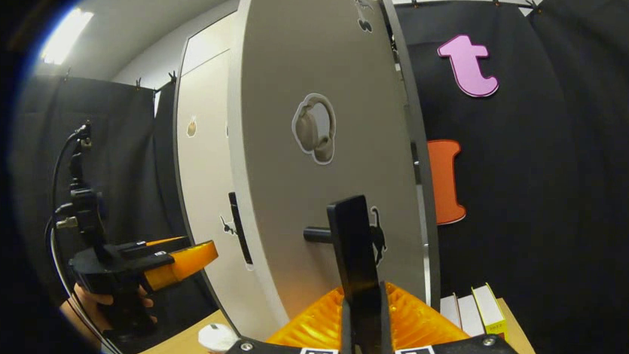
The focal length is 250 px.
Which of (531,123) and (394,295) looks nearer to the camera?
(394,295)

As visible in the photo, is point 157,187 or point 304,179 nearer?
point 304,179

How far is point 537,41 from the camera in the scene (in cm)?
48.8

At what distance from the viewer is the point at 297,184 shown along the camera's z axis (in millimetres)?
154

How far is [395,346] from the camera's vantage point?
70 mm

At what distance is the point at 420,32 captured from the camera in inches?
26.97

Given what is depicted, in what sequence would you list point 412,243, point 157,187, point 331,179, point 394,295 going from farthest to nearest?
point 157,187
point 412,243
point 331,179
point 394,295

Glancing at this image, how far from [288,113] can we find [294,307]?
0.461ft

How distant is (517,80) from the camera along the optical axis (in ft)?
1.82

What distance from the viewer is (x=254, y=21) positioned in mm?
138

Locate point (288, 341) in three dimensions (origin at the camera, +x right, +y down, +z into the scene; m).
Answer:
(-0.016, 0.080, 0.081)

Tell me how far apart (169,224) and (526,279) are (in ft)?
4.57

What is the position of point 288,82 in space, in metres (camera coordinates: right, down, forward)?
(-0.021, -0.075, 0.158)

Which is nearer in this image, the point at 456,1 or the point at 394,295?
the point at 394,295

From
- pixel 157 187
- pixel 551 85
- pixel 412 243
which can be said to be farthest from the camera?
pixel 157 187

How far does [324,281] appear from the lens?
0.503 ft

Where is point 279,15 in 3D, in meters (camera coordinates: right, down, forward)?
(-0.037, -0.149, 0.156)

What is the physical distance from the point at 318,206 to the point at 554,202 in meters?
0.85

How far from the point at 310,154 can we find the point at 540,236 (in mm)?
860

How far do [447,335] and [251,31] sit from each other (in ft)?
0.74

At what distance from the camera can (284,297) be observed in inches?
5.00

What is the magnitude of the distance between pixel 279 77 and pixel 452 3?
1045 millimetres

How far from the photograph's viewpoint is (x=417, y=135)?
0.966ft
